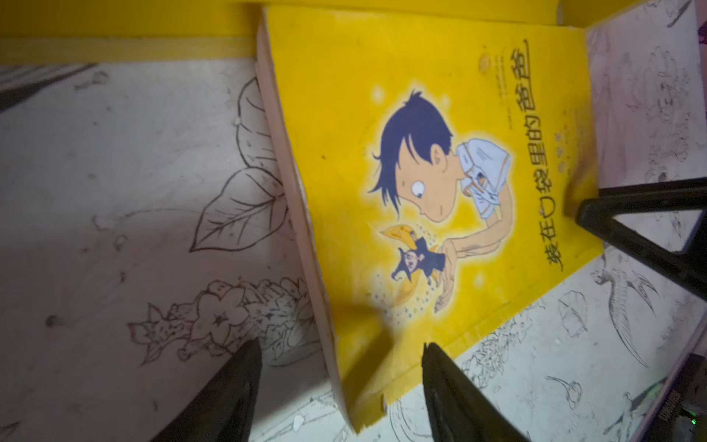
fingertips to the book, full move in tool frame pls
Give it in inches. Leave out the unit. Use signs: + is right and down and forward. 0.7, -2.0, 1.3
